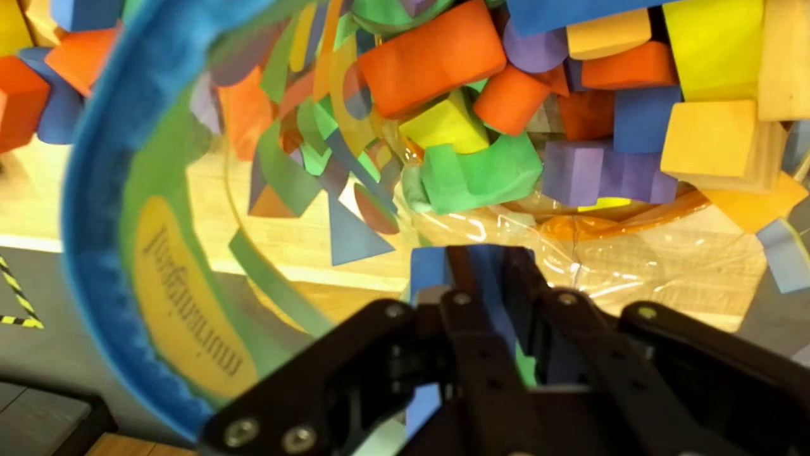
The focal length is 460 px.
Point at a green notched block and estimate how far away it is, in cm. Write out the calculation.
Position in the image: (481, 173)
Edge pixels: (420, 183), (542, 163)
Size in the image = sqrt((542 - 420)^2 + (183 - 163)^2) = 124 px
True size: about 8.4 cm
Distance = focal length * true size / size in the image = 460 * 8.4 / 124 = 31.2 cm
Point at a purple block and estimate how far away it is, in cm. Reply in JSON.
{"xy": [572, 171], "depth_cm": 28.0}
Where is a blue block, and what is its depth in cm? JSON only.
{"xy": [428, 263], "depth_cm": 16.5}
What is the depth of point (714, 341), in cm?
10.8
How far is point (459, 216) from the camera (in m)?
0.366
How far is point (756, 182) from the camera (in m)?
0.235
